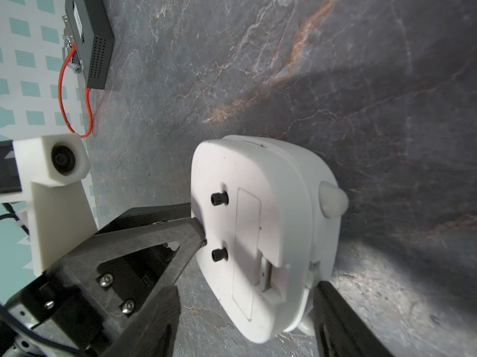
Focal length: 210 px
lateral delta fingertips to the black box @ x=85, y=10
(A) right by 0.236 m (B) left by 0.236 m
Answer:
(B)
Robot, how far forward along the approach axis is the black box @ x=85, y=10 from your fingertips?
(A) 0.182 m (B) 0.322 m
Answer:
(B)
Using the camera on my hand, how far up or down is the black box @ x=85, y=10 from where I point?
(A) down by 0.158 m (B) up by 0.158 m
Answer:
(B)
